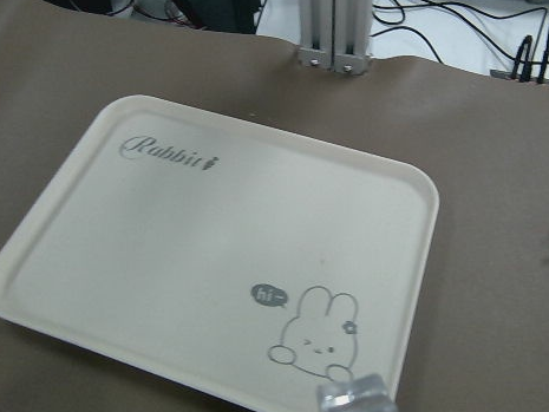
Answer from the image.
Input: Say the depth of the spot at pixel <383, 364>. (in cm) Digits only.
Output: 37.8
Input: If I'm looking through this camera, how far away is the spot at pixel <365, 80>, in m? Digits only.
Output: 0.513
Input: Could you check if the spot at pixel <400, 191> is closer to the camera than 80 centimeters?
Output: Yes
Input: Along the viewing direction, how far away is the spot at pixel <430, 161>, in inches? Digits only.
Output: 18.3
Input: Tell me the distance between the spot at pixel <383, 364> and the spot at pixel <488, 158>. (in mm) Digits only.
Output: 204
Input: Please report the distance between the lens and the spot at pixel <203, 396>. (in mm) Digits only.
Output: 380
